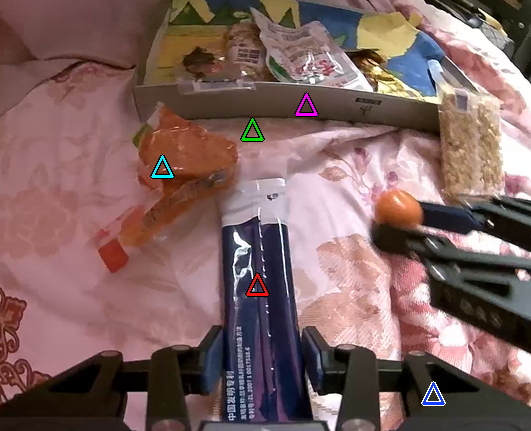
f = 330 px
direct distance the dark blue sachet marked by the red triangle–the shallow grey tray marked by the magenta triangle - 155 mm
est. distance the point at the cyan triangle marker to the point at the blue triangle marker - 145 mm
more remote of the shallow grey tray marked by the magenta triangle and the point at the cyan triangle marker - The shallow grey tray marked by the magenta triangle
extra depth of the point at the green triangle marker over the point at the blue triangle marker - 179 mm
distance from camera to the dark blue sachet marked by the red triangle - 157 mm
